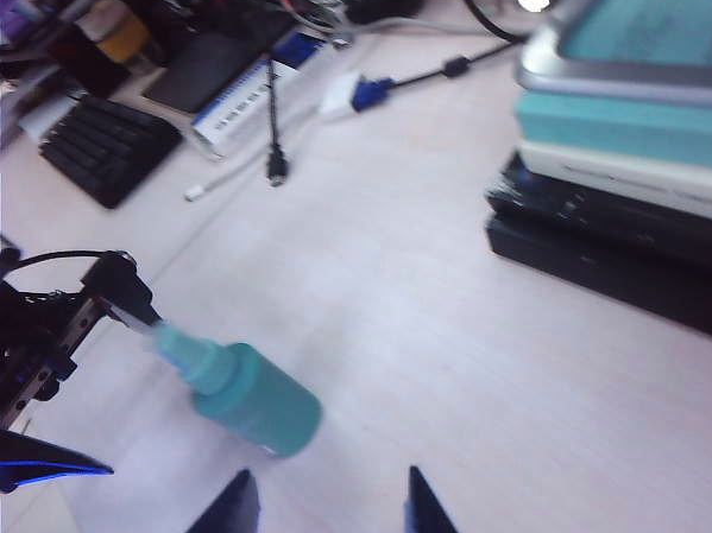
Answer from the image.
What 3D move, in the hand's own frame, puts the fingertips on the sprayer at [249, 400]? left 7 cm / down 13 cm / forward 15 cm
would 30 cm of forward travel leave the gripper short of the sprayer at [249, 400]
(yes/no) no
